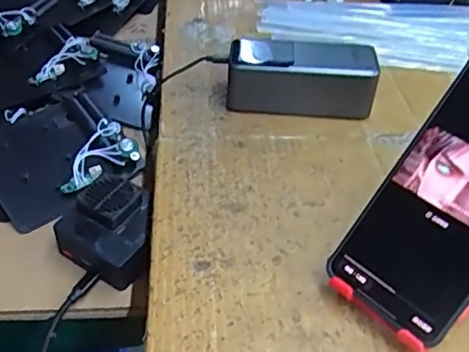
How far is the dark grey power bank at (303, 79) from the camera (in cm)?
51.0
